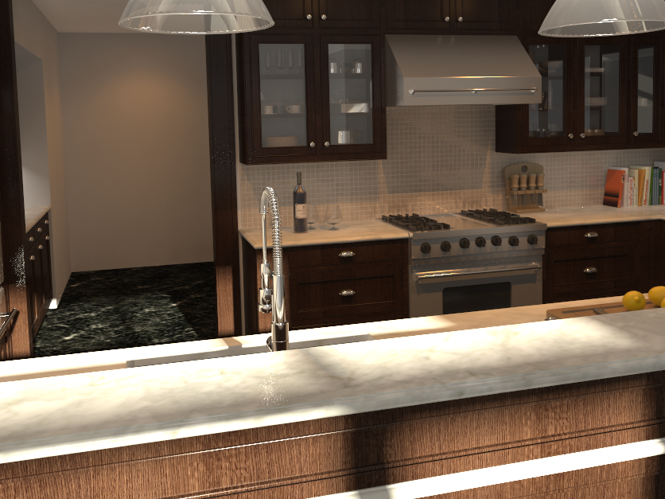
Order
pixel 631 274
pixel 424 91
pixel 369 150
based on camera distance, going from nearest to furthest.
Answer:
pixel 424 91
pixel 369 150
pixel 631 274

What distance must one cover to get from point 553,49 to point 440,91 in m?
1.08

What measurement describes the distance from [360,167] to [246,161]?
0.88 meters

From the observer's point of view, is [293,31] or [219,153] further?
[219,153]

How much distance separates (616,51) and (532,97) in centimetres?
95

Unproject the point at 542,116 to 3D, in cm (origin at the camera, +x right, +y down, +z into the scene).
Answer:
(143, -90, 472)

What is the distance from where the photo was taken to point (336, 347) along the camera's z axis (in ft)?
5.31

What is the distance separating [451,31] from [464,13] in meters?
0.15

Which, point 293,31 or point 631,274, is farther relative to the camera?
point 631,274

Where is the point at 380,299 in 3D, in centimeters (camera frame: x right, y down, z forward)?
(29, 30, 429)

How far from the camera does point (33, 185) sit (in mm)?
6034

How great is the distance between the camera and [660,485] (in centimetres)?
159

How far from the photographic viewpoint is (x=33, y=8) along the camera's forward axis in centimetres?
543

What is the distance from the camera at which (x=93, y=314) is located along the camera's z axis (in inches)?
237

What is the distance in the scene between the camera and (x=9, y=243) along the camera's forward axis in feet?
13.8

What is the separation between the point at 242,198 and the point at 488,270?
5.34 ft

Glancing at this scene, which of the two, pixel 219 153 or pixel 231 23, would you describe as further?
pixel 219 153

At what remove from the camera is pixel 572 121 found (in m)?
4.78

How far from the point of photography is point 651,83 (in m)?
4.91

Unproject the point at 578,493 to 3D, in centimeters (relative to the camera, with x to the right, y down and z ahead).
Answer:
(52, 51, 154)

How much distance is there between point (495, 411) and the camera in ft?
4.75

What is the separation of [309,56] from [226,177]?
941mm

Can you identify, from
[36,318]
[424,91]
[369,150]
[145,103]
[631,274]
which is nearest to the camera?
[424,91]
